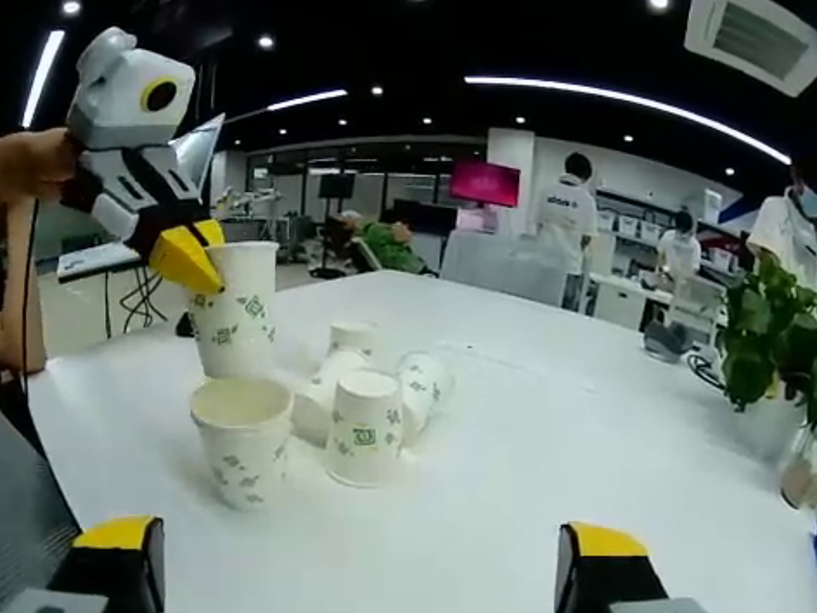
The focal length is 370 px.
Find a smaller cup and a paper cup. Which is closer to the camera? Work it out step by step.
Smaller cup: pixel (353, 336), depth: about 41.2 cm
Paper cup: pixel (366, 432), depth: about 28.4 cm
Compare the depths: 28.4 < 41.2
Answer: paper cup
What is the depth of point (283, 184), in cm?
507.3
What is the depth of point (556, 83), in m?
2.345
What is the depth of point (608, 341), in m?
0.768
